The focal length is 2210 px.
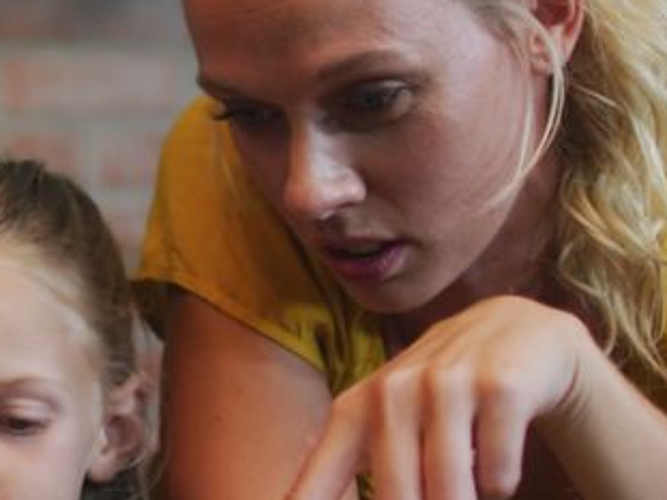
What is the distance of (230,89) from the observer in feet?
3.76

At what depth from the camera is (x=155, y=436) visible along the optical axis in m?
1.61

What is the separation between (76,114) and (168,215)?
1395 millimetres

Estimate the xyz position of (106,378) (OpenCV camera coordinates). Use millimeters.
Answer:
(-136, 77, 1326)

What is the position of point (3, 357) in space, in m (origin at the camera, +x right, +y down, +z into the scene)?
(-0.18, 0.06, 1.23)

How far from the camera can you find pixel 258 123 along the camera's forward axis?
46.3 inches

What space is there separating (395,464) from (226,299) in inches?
21.1

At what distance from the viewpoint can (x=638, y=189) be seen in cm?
127

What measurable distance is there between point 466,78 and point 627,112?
0.46 ft

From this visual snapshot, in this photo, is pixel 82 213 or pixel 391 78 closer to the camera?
pixel 391 78

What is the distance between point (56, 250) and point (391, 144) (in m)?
0.26

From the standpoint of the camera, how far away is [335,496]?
0.79 metres

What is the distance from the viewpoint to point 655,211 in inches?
50.1

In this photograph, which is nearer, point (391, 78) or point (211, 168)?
point (391, 78)

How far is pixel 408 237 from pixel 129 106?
161cm

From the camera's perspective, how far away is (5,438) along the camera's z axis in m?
1.21

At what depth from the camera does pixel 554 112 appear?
1.25 meters

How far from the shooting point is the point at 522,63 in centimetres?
123

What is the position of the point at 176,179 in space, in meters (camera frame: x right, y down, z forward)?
(-0.10, -0.04, 1.38)

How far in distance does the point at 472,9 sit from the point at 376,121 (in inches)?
3.7
